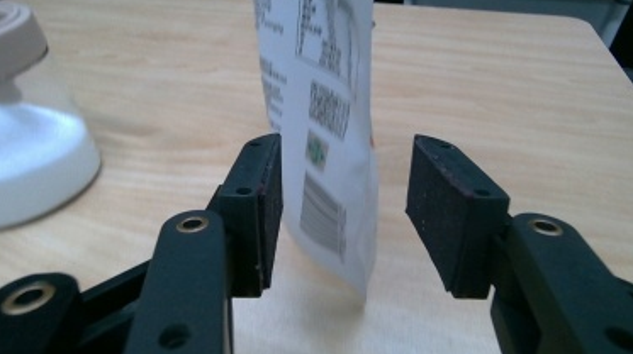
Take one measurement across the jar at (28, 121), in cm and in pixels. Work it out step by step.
Real size ≈ 10.5 cm
Endpoints: (28, 9), (28, 219)
Size in pixels = 219 - 9 = 210 px
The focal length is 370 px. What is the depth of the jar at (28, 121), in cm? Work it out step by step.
Distance = focal length × real size / size in pixels = 370 × 10.5 / 210 = 18.5 cm
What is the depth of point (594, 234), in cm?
17.5
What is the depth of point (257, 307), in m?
0.151
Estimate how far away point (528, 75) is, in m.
0.308
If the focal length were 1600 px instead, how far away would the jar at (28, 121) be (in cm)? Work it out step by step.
Distance = focal length × real size / size in pixels = 1600 × 10.5 / 210 = 80.0 cm
